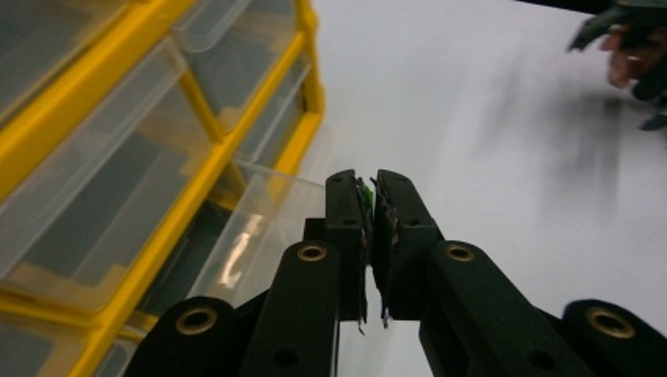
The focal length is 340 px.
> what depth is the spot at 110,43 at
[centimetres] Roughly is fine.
It's roughly 13 cm from the lens.
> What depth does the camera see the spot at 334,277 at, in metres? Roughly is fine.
I'd say 0.07 m.
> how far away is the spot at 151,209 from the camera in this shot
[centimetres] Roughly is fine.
Approximately 18 cm.
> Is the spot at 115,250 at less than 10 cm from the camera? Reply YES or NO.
NO
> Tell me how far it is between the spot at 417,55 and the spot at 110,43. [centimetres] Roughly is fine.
Around 37 cm.
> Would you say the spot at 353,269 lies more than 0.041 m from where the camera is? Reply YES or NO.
YES
